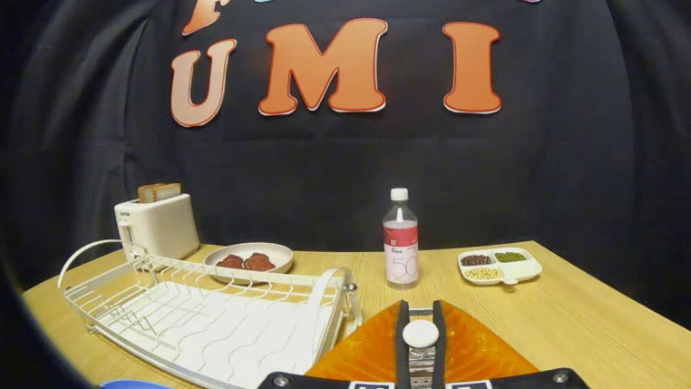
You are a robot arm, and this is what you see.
As far as I can tell, the spoon at pixel (421, 334) is 104 millimetres from the camera.
From the camera, the spot at pixel (181, 95) is more distant than the spot at pixel (398, 191) by 359 millimetres.
Along the camera's viewing axis, the orange basket at pixel (474, 350) is 86 millimetres out.
